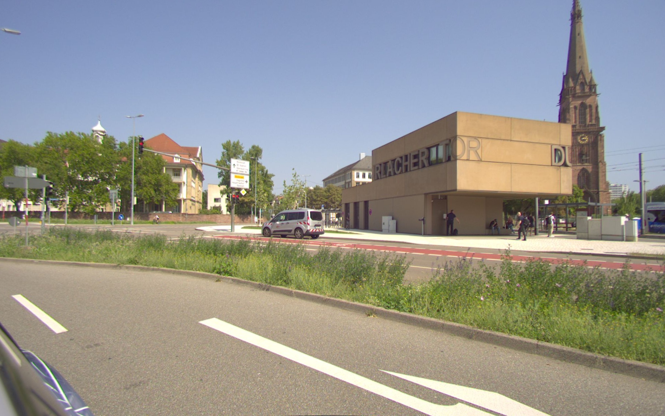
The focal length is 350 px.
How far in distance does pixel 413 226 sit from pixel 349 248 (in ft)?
36.2

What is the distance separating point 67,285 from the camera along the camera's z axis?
726 cm

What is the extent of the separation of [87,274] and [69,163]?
78856 millimetres

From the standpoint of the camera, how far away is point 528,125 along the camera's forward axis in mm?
22382

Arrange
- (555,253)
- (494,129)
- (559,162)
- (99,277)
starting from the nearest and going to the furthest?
(99,277) < (555,253) < (494,129) < (559,162)

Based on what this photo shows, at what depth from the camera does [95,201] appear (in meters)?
72.6

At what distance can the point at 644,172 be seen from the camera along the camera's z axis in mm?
30076

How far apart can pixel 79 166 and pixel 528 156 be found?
8111 cm

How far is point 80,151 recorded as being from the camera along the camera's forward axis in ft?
236

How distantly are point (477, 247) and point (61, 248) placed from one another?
59.6 ft

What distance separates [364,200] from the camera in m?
34.8

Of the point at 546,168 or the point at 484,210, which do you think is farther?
the point at 484,210

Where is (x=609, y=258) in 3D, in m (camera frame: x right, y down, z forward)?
(10.74, 1.90, 13.14)

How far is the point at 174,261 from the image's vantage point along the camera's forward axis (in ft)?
28.4

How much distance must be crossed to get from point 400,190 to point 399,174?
4.08 ft

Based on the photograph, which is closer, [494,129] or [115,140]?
[494,129]

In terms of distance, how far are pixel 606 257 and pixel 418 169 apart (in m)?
13.4

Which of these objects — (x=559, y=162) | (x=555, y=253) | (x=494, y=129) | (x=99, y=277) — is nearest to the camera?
(x=99, y=277)

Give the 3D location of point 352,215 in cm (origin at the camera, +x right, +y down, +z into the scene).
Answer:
(276, 90, 3824)

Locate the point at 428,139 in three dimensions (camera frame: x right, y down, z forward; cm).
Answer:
(698, -451, 2371)

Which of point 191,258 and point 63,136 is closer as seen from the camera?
point 191,258

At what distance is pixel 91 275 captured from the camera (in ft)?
27.9

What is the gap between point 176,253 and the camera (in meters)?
9.07
